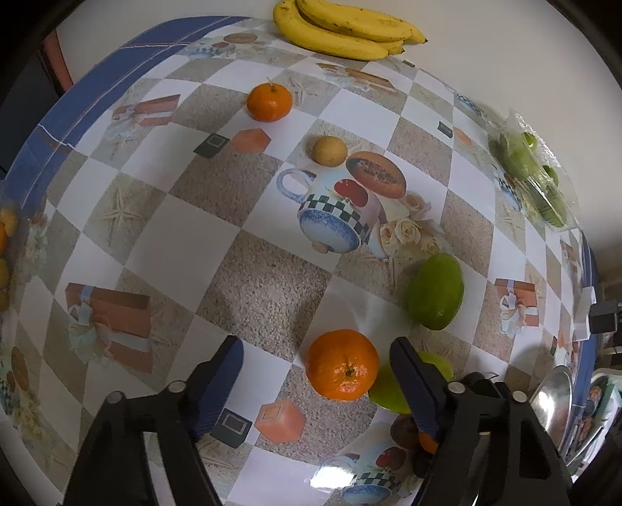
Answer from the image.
The scene depth at the spot at <442, 266> is 0.136 metres.
The distance between the lens and the spot at <313, 147> is 0.155 metres.
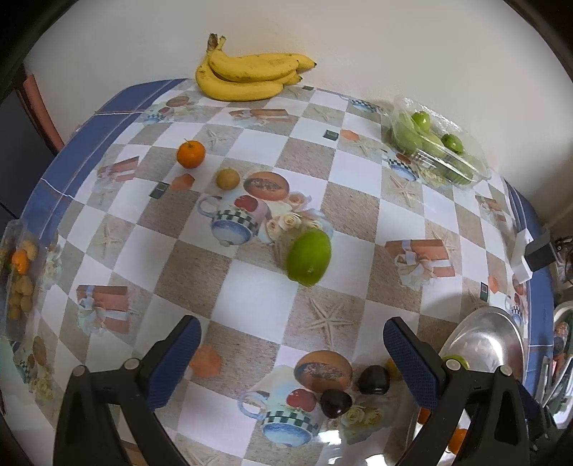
The scene depth at the spot at <402, 312> is 0.197 metres.
The distance between the lens and the spot at <386, 193> is 0.250 metres.
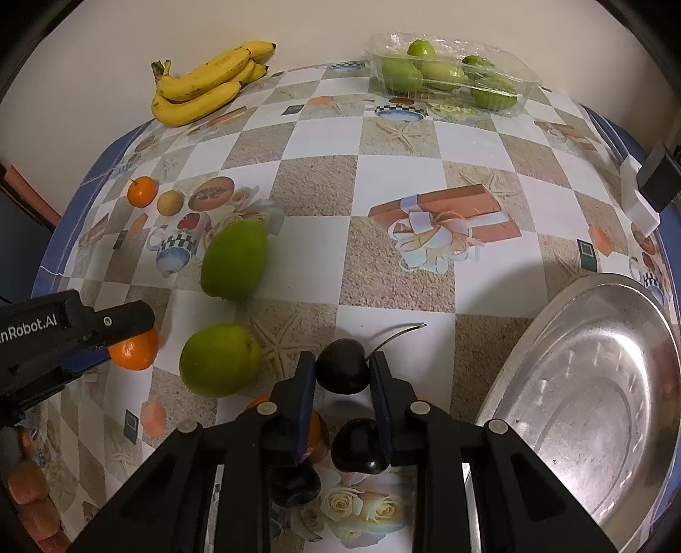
The scene depth at the spot at <444, 184> is 0.166 metres.
The distance between the lens and the spot at <310, 117> is 0.221 metres.
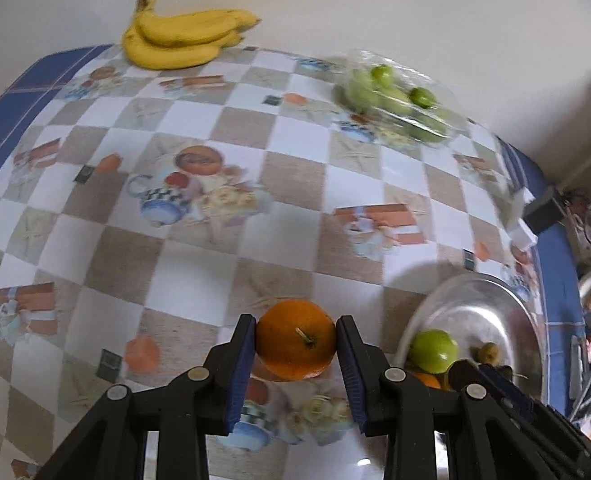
The scene depth at the spot at <228, 280> is 0.221 metres.
The distance between the lens and the spot at <387, 309> is 0.236 metres.
